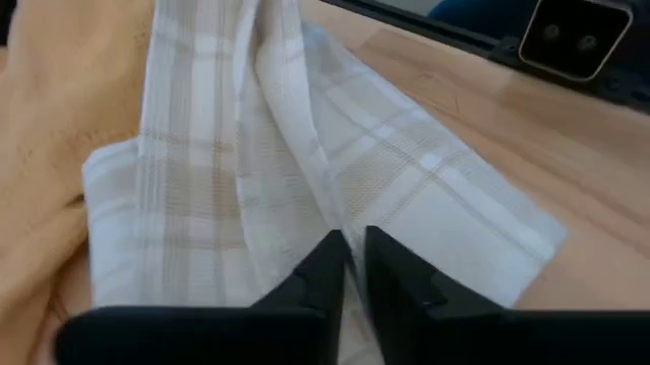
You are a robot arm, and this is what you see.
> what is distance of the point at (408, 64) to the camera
Roughly 9.1 in from the viewpoint.
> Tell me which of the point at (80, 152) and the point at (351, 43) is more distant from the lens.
It would be the point at (351, 43).
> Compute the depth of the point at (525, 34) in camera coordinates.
Approximately 7.3 in.
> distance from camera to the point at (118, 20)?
Maybe 10.0 in.
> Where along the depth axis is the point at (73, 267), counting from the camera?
Around 8.2 in.
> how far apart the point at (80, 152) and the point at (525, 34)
About 11.4 in, straight-line.
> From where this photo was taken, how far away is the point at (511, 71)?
Its depth is about 8.2 in.
